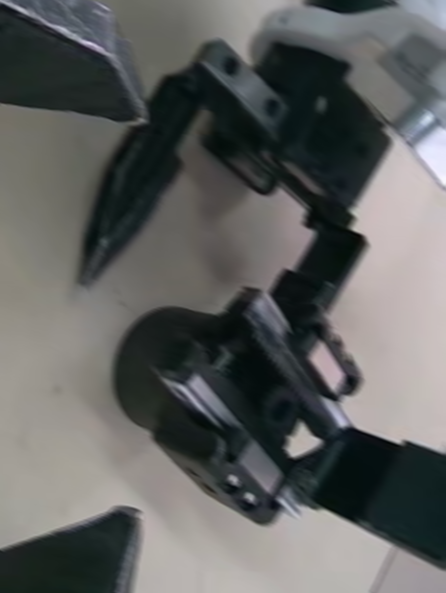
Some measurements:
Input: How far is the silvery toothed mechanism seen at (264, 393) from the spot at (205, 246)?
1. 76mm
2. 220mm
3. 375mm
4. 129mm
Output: 1
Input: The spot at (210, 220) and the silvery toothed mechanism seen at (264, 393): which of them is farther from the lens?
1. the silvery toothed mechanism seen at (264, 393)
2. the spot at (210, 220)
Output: 2
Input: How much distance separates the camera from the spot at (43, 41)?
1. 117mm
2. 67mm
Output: 2
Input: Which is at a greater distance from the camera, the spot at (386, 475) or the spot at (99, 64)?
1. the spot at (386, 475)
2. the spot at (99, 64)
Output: 1
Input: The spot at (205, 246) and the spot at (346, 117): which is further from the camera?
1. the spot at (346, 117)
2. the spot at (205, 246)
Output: 2
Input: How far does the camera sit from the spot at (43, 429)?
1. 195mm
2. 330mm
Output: 1
